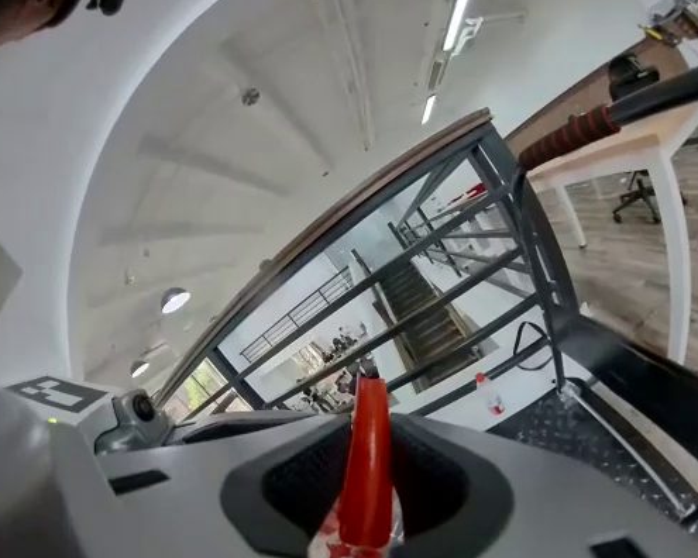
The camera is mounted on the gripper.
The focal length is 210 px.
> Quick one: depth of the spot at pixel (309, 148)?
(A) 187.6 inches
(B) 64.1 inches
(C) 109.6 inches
(A) 187.6 inches
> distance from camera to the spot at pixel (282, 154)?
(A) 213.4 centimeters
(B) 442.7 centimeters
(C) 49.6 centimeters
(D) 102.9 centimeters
(B) 442.7 centimeters
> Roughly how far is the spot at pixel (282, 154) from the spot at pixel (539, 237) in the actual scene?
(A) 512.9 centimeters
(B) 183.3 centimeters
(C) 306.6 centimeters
(A) 512.9 centimeters
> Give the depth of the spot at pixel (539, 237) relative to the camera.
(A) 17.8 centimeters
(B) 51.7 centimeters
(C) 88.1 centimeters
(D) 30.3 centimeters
(B) 51.7 centimeters
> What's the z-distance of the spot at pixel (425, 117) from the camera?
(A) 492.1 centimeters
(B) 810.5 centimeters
(A) 492.1 centimeters
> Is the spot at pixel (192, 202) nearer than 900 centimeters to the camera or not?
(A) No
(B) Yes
(B) Yes
